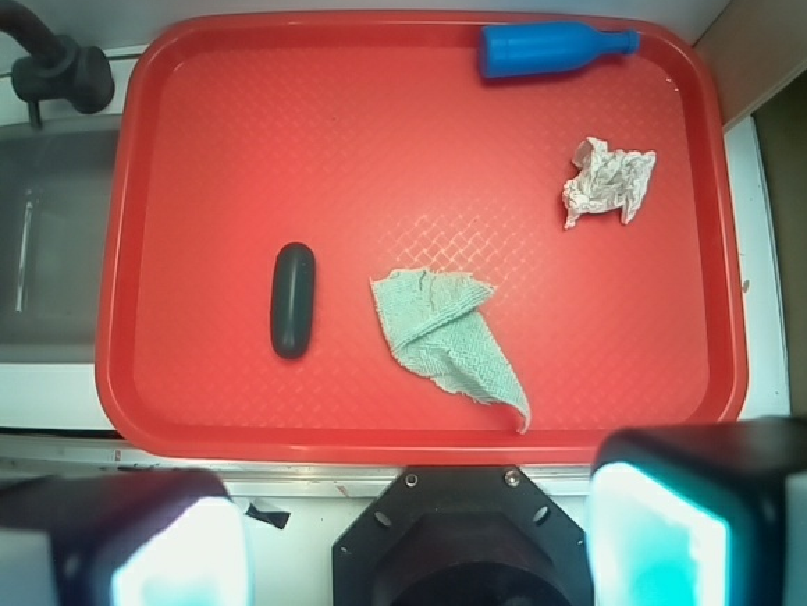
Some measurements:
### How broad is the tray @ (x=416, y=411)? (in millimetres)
~415 millimetres

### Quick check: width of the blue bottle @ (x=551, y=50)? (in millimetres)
~35 millimetres

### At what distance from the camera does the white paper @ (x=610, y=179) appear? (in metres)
~0.285 metres

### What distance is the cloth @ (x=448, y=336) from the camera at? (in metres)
~0.283 metres

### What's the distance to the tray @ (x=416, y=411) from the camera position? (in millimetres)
~293 millimetres

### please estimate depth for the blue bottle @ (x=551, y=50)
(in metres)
~0.301 metres

